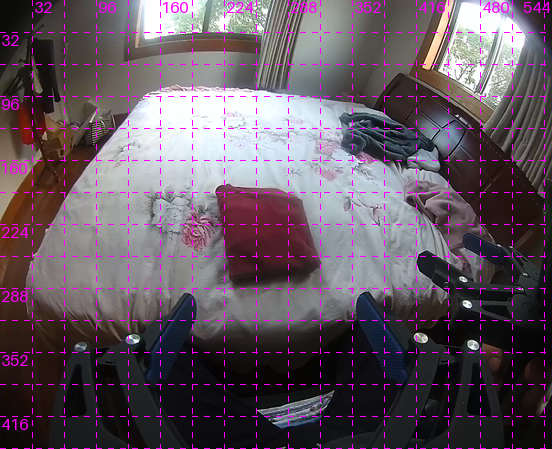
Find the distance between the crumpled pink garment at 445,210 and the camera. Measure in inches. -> Around 28.8 inches.
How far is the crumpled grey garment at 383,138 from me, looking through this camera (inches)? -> Around 41.1 inches.
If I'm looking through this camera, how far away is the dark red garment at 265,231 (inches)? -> Around 21.6 inches.
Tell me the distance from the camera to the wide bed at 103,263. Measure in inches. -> Around 16.3 inches.
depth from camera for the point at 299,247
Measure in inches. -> Around 21.4 inches.
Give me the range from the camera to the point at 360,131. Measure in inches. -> Around 41.5 inches.
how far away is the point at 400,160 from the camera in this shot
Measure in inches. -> Around 40.4 inches.
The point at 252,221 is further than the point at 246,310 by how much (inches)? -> Around 4.2 inches.
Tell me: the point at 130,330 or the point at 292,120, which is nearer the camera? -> The point at 130,330.
